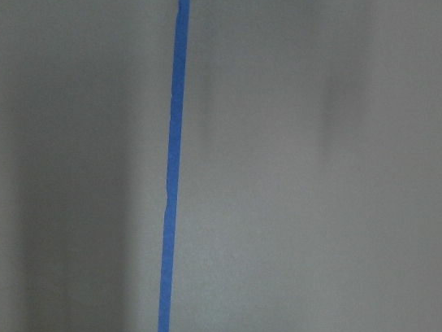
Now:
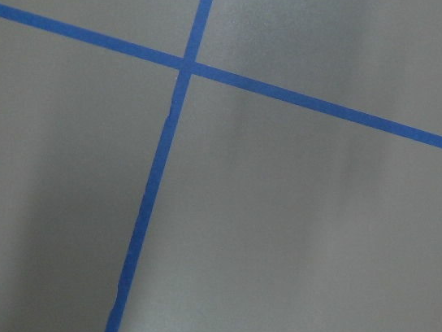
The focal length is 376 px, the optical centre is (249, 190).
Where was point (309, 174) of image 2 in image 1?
[329, 49]
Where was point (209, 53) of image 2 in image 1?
out of view
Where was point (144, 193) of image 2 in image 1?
[171, 96]
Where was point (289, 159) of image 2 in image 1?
[307, 37]
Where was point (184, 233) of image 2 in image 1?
[217, 129]
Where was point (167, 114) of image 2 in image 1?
[177, 10]
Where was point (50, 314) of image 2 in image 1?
[112, 222]
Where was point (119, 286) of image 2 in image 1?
[168, 188]
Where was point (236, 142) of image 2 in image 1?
[251, 28]
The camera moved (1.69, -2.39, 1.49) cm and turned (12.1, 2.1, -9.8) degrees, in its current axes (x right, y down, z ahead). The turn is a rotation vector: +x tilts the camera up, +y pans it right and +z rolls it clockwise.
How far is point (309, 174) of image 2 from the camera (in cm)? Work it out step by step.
Same point in image 1: (329, 49)
Lens distortion: small
With the camera's turn undone = (329, 49) rotated by (-12.1, -2.1, 9.8) degrees = (326, 148)
Parallax in y = 148 − 174 = -26 px
Pixels from centre = 148 − 190 = -42 px
Depth = (focal length × move down − pixels from centre × move ahead) ÷ parallax = (376 × (-2.39) − (-42) × 1.49) ÷ (-26) = (-898.64 − (-62.58)) ÷ (-26) = -836.06 ÷ (-26) = 32.2 cm
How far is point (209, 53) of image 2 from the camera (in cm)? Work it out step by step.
Same point in image 1: out of view, so can't triangulate
Depth by eye ≈ 30.7 cm
